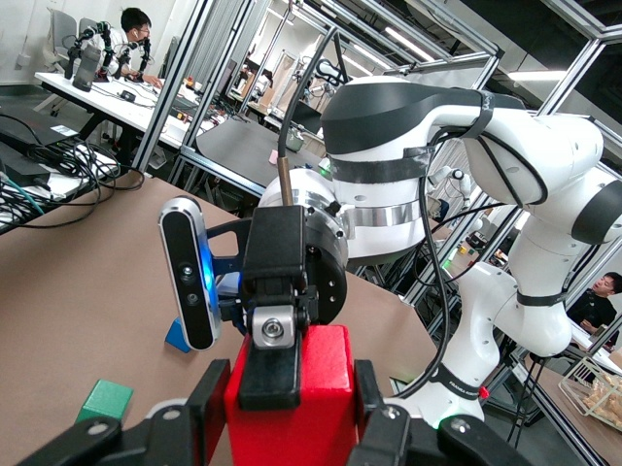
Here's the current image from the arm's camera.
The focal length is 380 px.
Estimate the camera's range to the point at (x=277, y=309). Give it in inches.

Approximately 5.9 inches.

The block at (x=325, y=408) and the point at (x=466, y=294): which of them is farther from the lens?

The point at (x=466, y=294).

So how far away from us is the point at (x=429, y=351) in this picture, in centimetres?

Approximately 129.2 centimetres.

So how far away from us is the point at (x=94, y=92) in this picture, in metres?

Approximately 1.974 metres.

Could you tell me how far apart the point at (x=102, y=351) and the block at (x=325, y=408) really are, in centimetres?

Approximately 62.0 centimetres.

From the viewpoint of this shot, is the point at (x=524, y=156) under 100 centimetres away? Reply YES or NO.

YES.

